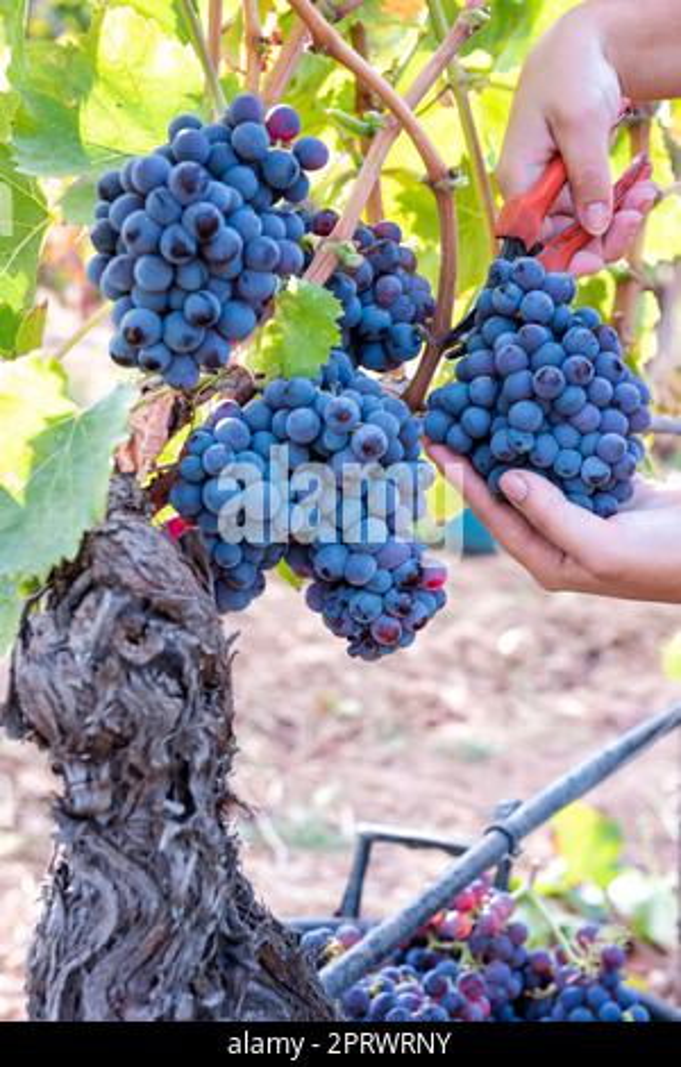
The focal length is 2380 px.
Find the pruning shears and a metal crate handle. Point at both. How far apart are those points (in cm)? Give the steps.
Pruning shears: at (532, 223), depth ≈ 150.1 cm
Metal crate handle: at (409, 843), depth ≈ 192.4 cm
Gap in the image plane ≈ 45.0 cm
Depth gap = 192.4 - 150.1 = 42.3 cm
Straight-line distance = √(gap in the image plane² + depth gap²) = √(45.0² + 42.3²) = 61.8 cm
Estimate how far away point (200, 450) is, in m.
1.35
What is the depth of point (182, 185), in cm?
130.0
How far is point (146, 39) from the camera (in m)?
1.50
